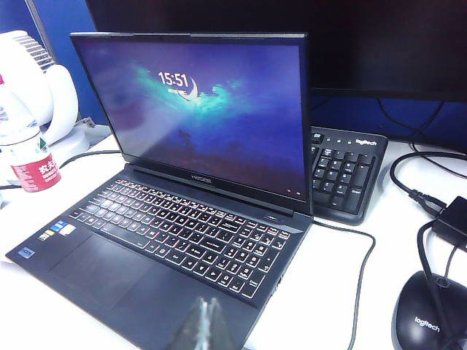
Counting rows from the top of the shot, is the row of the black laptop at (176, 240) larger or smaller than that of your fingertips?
Smaller.

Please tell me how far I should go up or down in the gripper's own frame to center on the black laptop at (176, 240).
22.7 cm down.

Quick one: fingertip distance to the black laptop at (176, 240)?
36.0 cm.

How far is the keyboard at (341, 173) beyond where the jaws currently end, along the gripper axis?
35.7 cm.

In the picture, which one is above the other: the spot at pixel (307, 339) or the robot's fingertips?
The robot's fingertips.

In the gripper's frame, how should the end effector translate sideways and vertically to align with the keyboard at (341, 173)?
15.3 cm right and 17.2 cm down.

